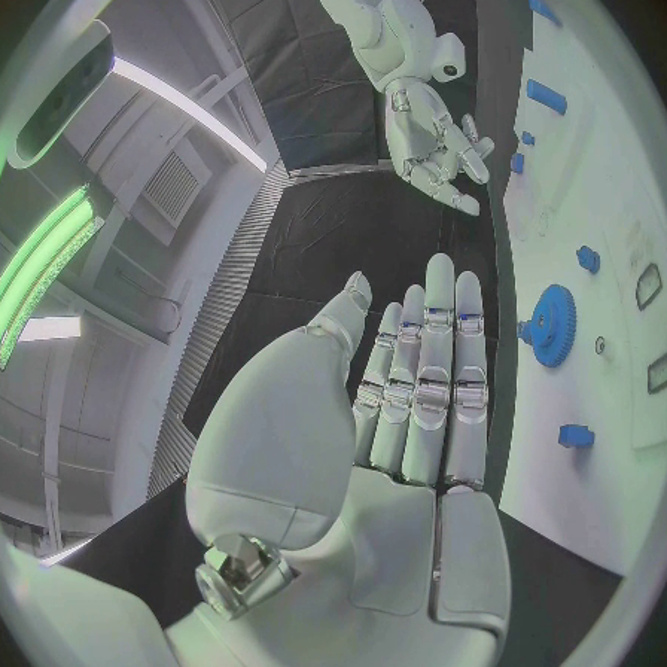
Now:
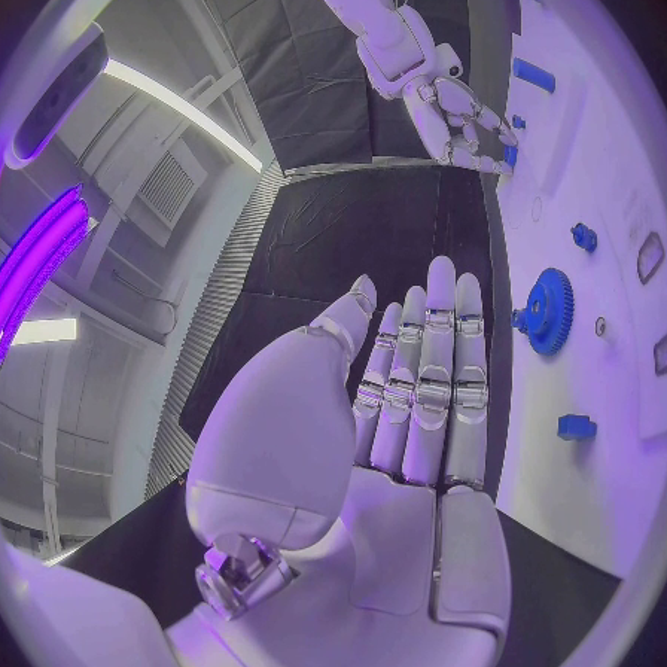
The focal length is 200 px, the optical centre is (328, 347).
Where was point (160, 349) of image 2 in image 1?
[163, 347]
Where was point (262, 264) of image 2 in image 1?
[267, 265]
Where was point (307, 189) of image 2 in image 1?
[312, 191]
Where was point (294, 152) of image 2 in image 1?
[299, 153]
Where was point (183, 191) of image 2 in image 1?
[188, 190]
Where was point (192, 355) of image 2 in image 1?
[196, 354]
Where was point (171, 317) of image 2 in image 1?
[175, 316]
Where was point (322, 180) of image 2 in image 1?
[327, 182]
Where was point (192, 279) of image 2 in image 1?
[196, 278]
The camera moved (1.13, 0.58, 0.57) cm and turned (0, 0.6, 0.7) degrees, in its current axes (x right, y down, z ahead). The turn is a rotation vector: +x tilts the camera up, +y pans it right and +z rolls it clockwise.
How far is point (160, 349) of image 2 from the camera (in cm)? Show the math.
In image 1: (163, 347)
Lens distortion: too large to triangulate
Estimated depth ≈ 132.3 cm
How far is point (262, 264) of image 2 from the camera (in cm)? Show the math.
In image 1: (267, 265)
Lens distortion: too large to triangulate
Estimated depth ≈ 108.8 cm
